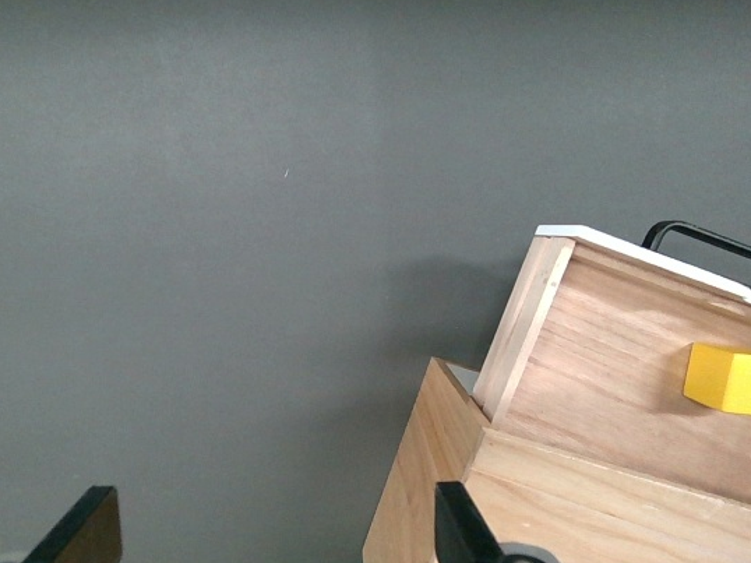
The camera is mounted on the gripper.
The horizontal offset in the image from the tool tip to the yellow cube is 346 millimetres to the right.
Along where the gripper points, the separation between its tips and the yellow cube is 279 millimetres.
